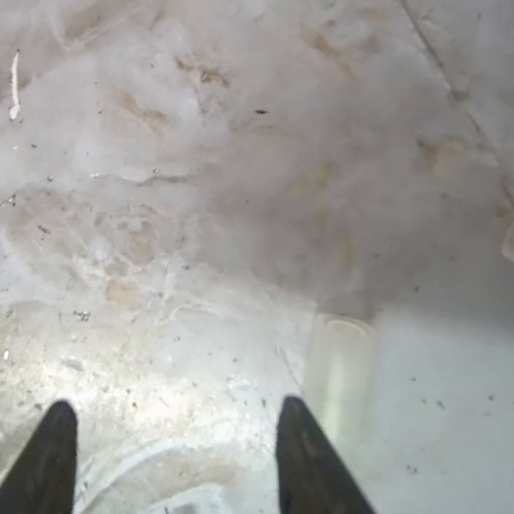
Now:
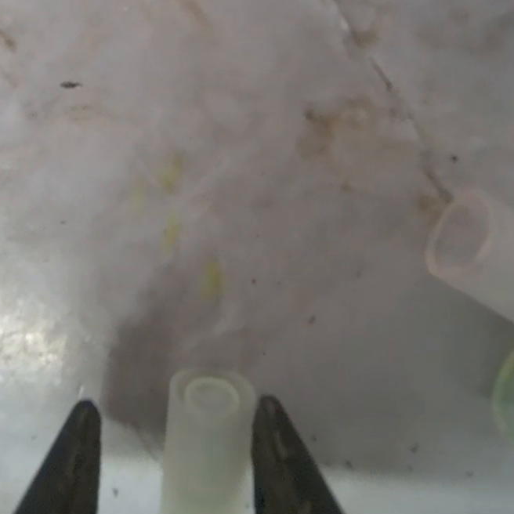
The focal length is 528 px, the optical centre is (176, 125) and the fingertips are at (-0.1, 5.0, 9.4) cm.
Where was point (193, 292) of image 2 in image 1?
[332, 259]
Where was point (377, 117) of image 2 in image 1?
[468, 149]
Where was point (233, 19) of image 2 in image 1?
[372, 77]
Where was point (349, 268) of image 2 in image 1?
[446, 252]
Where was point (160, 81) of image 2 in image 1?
[320, 114]
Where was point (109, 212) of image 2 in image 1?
[278, 197]
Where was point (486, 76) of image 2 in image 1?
out of view
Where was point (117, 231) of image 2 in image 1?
[282, 211]
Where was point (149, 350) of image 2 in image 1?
[298, 297]
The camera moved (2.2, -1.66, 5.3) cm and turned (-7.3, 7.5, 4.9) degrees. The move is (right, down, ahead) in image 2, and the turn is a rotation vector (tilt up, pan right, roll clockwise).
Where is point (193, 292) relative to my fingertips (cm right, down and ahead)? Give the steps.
In image 1: (332, 259)
Lens distortion: small
Corrected for the turn = (332, 259) rotated by (7.3, -7.5, -4.9) degrees = (264, 176)
Parallax in y = 176 - 292 = -116 px
Pixels from centre = 176 - 125 = 51 px
Depth = (focal length * move down - pixels from centre * move ahead) / parallax = (528 * (-1.66) - 51 * 5.3) / (-116) = (-876.48 - 270.3) / (-116) = -1146.78 / (-116) = 9.9 cm
Right of the camera ~ 0.3 cm
Down from the camera ~ 2.9 cm
Offset = (right, down, depth) - fingertips = (0.3, 2.9, 9.9) - (-0.1, 5.0, 9.4) = (0.4, -2.1, 0.5) cm
Is that point where the fingertips would close? maybe
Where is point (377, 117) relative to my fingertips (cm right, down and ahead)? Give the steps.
In image 1: (468, 149)
Lens distortion: small
Corrected for the turn = (468, 149) rotated by (7.3, -7.5, -4.9) degrees = (383, 61)
Parallax in y = 61 - 117 = -56 px
Pixels from centre = 61 - 125 = -64 px
Depth = (focal length * move down - pixels from centre * move ahead) / parallax = (528 * (-1.66) - (-64) * 5.3) / (-56) = (-876.48 - (-339.2)) / (-56) = -537.28 / (-56) = 9.6 cm
Right of the camera = (x - centre x) * depth / focal length = (377 - 176) * 9.6 / 528 = 3.7 cm
Down from the camera = (y - centre y) * depth / focal length = (117 - 125) * 9.6 / 528 = -0.1 cm
Offset = (right, down, depth) - fingertips = (3.7, -0.1, 9.6) - (-0.1, 5.0, 9.4) = (3.8, -5.1, 0.2) cm
Is that point where the fingertips would close? no
